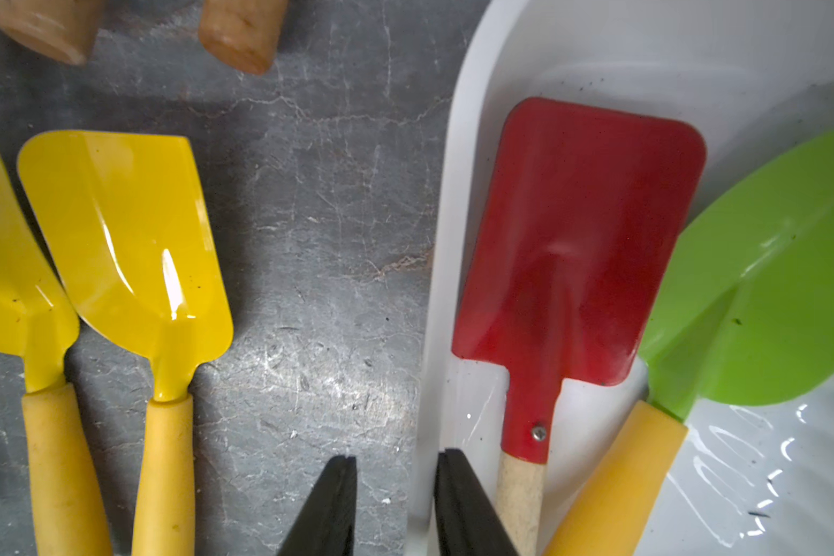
Do you see a green shovel anywhere? (Y/N)
=> Y
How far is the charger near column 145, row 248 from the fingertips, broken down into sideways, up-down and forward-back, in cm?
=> charger not visible
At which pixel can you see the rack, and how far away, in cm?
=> rack not found
